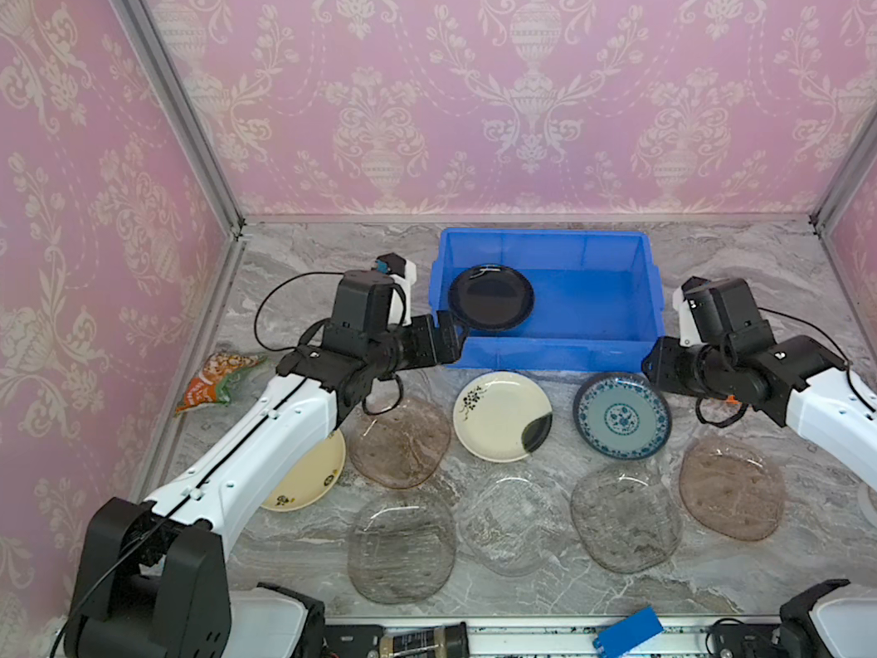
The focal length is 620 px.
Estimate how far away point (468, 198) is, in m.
1.238
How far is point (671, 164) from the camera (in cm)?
117.1
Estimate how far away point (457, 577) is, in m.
0.816
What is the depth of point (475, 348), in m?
1.019
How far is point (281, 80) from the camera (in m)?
1.031
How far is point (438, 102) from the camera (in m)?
1.067
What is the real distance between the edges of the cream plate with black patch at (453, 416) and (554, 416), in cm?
15.7
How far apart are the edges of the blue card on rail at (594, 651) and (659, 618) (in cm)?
8.8
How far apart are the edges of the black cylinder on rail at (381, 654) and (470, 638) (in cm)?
10.7
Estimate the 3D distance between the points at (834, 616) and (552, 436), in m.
0.422
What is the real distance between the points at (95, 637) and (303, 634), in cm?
27.6
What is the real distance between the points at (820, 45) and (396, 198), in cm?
79.1
